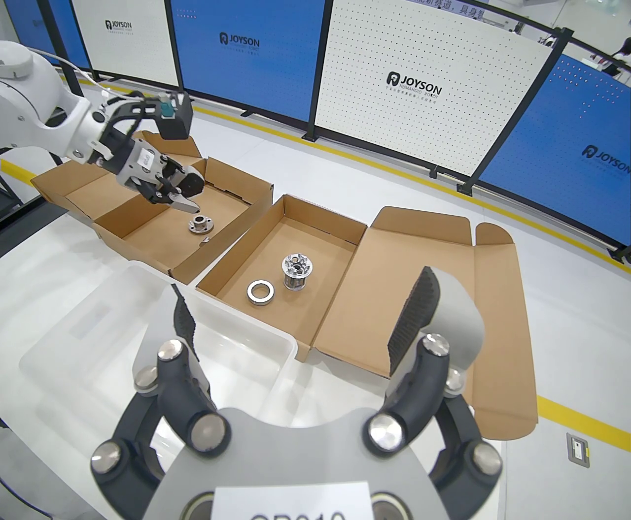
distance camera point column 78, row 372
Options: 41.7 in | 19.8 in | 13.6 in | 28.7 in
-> 13.6 in
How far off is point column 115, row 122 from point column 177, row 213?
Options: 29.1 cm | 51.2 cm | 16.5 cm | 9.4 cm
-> 29.1 cm
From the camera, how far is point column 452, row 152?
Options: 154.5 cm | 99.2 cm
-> 154.5 cm
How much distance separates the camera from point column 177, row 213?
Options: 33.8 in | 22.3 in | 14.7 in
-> 22.3 in
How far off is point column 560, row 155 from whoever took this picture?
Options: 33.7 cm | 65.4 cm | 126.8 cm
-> 126.8 cm
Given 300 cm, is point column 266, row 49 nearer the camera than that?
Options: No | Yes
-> Yes
